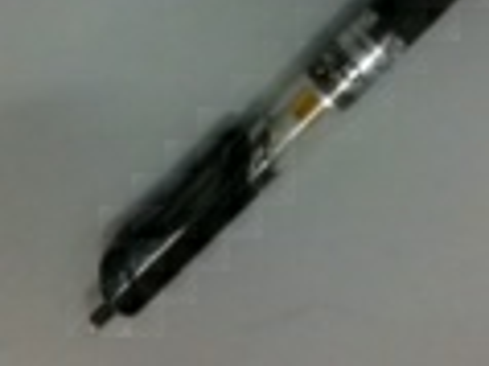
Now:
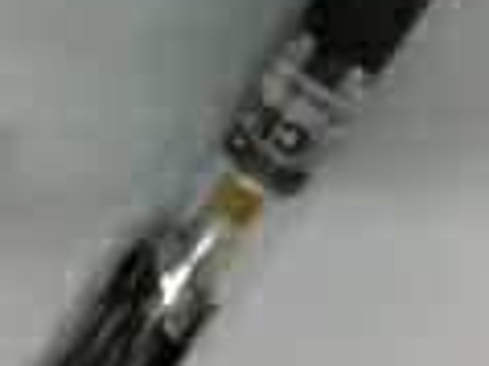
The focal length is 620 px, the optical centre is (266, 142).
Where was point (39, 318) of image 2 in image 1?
[155, 165]
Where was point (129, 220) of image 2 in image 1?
[230, 110]
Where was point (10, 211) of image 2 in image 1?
[157, 91]
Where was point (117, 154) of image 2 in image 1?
[233, 66]
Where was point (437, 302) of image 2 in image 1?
[410, 200]
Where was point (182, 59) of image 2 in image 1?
[289, 14]
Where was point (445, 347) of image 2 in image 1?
[409, 231]
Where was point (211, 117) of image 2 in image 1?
[298, 53]
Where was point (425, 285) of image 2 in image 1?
[405, 188]
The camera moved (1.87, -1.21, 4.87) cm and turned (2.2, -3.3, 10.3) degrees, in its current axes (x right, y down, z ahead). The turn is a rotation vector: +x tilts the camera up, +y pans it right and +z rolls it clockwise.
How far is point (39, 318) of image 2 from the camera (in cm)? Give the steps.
Same point in image 1: (155, 165)
Lens distortion: small
With the camera's turn undone = (155, 165) rotated by (-2.2, 3.3, -10.3) degrees = (199, 205)
Disparity in x = 199 - 39 = 160 px
Pixels from centre = 199 - 266 = -67 px
Depth = (focal length * move right - pixels from centre * move ahead) / disparity = (620 * 1.87 - (-67) * 4.87) / 160 = (1159.4 - (-326.29)) / 160 = 1485.69 / 160 = 9.3 cm
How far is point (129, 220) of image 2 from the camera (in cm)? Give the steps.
Same point in image 1: (230, 110)
Lens distortion: small
With the camera's turn undone = (230, 110) rotated by (-2.2, 3.3, -10.3) degrees = (263, 137)
Disparity in x = 263 - 129 = 134 px
Pixels from centre = 263 - 266 = -3 px
Depth = (focal length * move right - pixels from centre * move ahead) / disparity = (620 * 1.87 - (-3) * 4.87) / 134 = (1159.4 - (-14.61)) / 134 = 1174.01 / 134 = 8.8 cm
